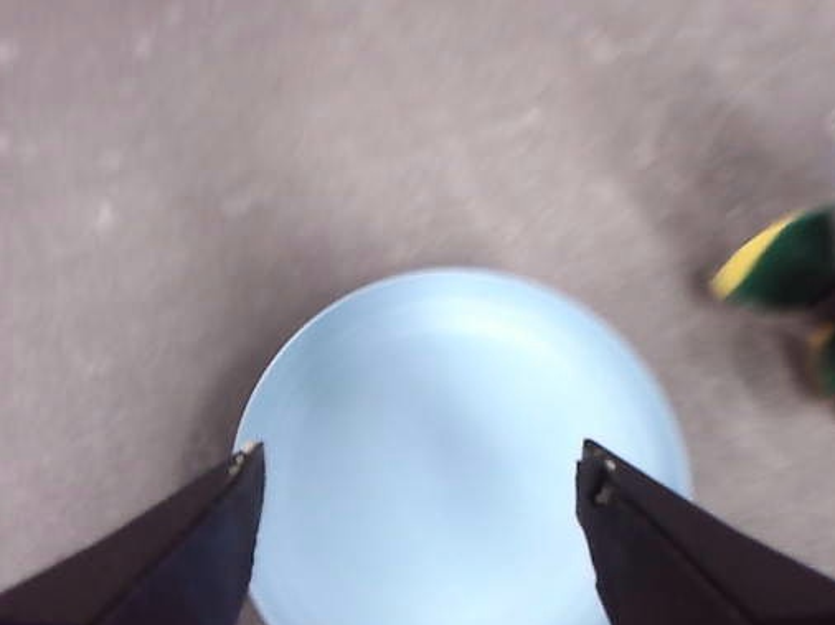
What forward distance along the approach axis separates the fingertips from the plate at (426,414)?
=> approx. 21.2 cm
